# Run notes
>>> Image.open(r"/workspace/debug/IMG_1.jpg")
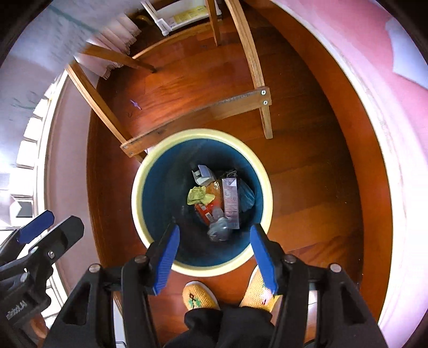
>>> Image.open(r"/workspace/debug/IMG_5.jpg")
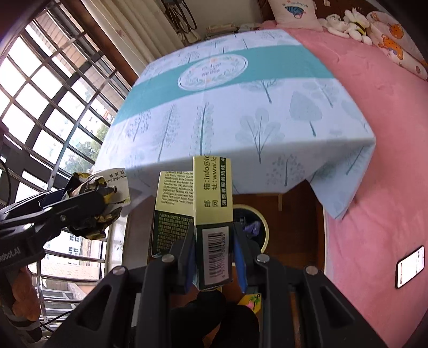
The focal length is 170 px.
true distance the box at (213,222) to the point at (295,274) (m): 0.06
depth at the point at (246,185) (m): 0.35
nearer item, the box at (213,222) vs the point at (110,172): box at (213,222)
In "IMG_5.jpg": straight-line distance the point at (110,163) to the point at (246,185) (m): 0.33
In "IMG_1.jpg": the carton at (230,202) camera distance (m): 0.40
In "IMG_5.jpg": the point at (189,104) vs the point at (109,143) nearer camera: point at (189,104)
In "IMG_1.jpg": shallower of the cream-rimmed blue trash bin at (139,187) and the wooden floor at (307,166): cream-rimmed blue trash bin
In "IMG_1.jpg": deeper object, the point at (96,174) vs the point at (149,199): point at (96,174)
